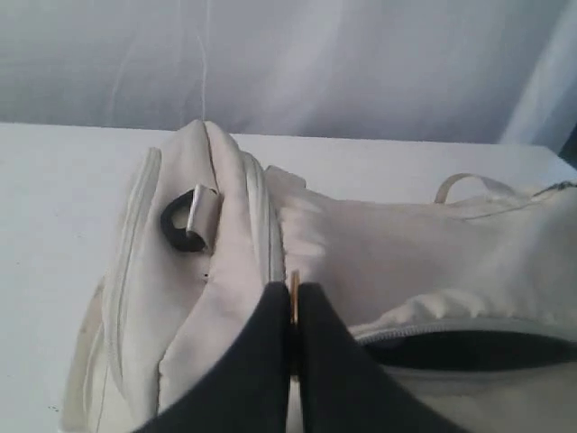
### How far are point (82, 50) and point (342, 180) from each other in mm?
Looks like 438 mm.

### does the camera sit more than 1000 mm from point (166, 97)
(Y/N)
N

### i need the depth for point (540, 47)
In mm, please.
The camera is 840 mm from point (540, 47).

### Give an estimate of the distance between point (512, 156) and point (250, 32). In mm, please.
I'd say 559 mm.

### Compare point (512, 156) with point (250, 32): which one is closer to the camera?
Point (250, 32) sits closer.

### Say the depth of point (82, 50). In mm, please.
673 mm.

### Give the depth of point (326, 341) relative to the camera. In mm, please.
Approximately 85 mm.

